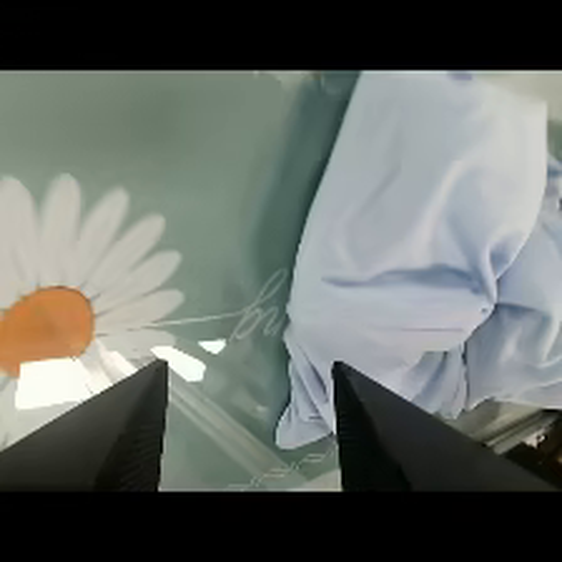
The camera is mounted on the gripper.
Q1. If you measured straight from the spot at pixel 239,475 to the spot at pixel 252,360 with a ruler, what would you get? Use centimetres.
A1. 7.4 centimeters

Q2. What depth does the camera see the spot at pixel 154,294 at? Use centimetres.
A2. 24.9 centimeters

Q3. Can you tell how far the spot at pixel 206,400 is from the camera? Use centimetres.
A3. 29.4 centimeters

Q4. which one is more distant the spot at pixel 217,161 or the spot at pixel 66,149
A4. the spot at pixel 217,161

